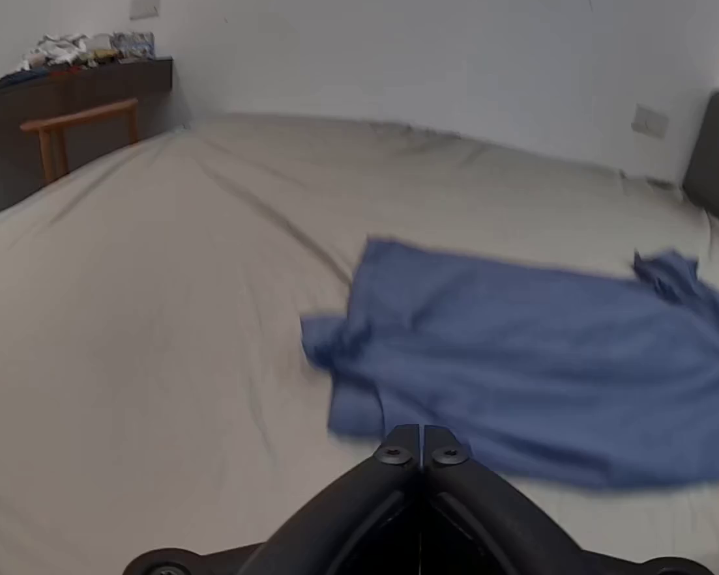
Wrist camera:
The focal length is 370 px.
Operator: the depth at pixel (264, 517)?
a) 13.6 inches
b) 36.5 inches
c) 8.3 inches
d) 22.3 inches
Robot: c
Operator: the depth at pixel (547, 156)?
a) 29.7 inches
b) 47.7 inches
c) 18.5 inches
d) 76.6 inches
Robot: b
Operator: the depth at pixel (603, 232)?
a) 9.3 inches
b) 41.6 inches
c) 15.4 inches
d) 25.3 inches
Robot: d
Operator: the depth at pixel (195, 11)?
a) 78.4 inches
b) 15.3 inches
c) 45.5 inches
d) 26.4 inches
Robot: c
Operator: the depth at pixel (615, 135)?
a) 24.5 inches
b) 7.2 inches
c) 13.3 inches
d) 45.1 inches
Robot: d
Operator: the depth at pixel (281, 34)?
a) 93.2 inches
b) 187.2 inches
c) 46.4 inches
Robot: c
